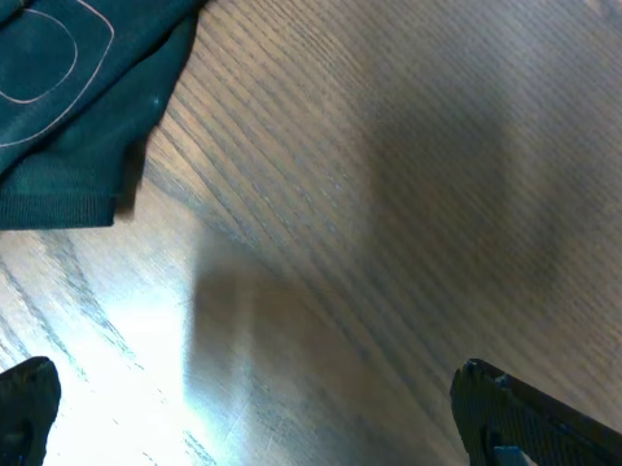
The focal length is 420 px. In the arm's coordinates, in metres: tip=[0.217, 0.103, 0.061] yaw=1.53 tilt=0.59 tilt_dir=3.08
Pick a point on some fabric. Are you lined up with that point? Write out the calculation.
Fabric: at (5, 91)
Spot straight below the gripper: (253, 342)
Error right in the image: about -0.093 m
Error up in the image: about 0.093 m
Image right, in the arm's axes = (cos(yaw), sin(yaw)) = (cos(1.53), sin(1.53)) = (0.041, 0.999)
Image up, in the arm's axes = (-sin(yaw), cos(yaw)) = (-0.999, 0.041)
Move = error right * image right + error up * image up = -0.093 * (0.041, 0.999) + 0.093 * (-0.999, 0.041) = (-0.097, -0.089) m
Goal = tip + move = (0.217, 0.103) + (-0.097, -0.089) = (0.120, 0.014) m
Distance to move = sqrt((-0.097)^2 + (-0.089)^2) = 0.132 m
Lined up (within 0.02 m)? 0.132 >= 0.02, so no
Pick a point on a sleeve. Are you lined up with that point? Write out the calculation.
Sleeve: at (57, 192)
Spot straight below the gripper: (253, 342)
Error right in the image: about -0.073 m
Error up in the image: about 0.056 m
Image right, in the arm's axes = (cos(yaw), sin(yaw)) = (cos(1.53), sin(1.53)) = (0.041, 0.999)
Image up, in the arm's axes = (-sin(yaw), cos(yaw)) = (-0.999, 0.041)
Move = error right * image right + error up * image up = -0.073 * (0.041, 0.999) + 0.056 * (-0.999, 0.041) = (-0.059, -0.071) m
Goal = tip + move = (0.217, 0.103) + (-0.059, -0.071) = (0.158, 0.032) m
Distance to move = sqrt((-0.059)^2 + (-0.071)^2) = 0.092 m
Lined up (within 0.02 m)? 0.092 >= 0.02, so no
